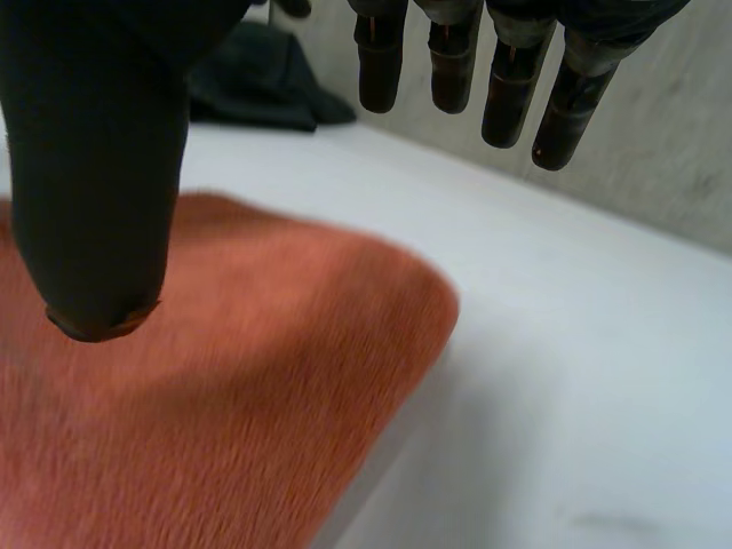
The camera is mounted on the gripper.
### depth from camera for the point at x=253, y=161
Approximately 49.8 centimeters.

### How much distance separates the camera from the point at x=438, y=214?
Approximately 46.8 centimeters.

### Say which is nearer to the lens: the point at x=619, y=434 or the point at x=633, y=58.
The point at x=619, y=434.

